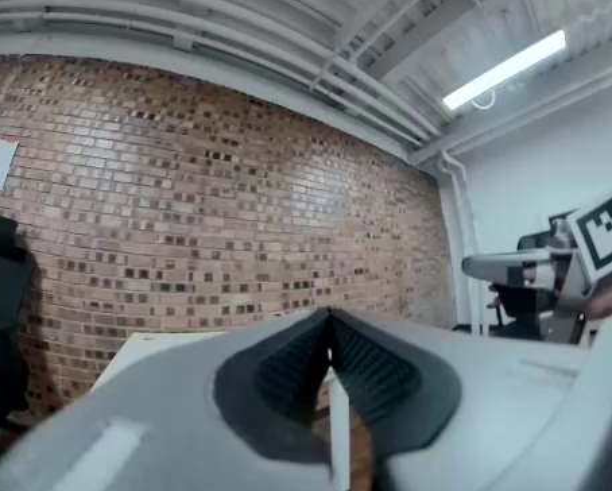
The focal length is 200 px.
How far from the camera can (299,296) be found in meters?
1.282

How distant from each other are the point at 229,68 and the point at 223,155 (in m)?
0.790

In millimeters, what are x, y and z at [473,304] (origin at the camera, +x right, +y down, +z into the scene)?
(2006, 795, 2035)

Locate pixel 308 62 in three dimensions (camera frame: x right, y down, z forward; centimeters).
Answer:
(-0.5, -125.7, 106.9)

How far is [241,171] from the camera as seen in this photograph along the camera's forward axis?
1.164 metres

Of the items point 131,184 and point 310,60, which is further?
point 310,60

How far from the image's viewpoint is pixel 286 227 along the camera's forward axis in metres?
1.285

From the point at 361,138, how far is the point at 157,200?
182.7 centimetres

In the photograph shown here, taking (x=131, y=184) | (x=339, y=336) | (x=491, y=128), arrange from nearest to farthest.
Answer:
(x=339, y=336), (x=131, y=184), (x=491, y=128)

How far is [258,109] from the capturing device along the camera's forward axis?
125.1 centimetres

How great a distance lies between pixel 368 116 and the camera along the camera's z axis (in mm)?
1602

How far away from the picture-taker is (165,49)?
0.879m

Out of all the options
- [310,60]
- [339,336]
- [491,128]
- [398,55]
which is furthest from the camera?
[491,128]

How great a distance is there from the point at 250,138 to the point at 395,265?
5.314 ft

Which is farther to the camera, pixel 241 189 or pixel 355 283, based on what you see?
pixel 355 283

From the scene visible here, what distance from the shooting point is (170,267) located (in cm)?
93.4

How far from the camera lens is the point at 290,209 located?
1.314 m

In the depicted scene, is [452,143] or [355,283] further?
[452,143]

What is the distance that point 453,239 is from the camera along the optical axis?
2.500m

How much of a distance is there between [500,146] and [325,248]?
8.493 feet

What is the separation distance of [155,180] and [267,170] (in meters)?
0.665

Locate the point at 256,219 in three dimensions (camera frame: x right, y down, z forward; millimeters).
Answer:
(-293, -152, 1189)

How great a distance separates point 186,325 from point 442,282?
8.746ft
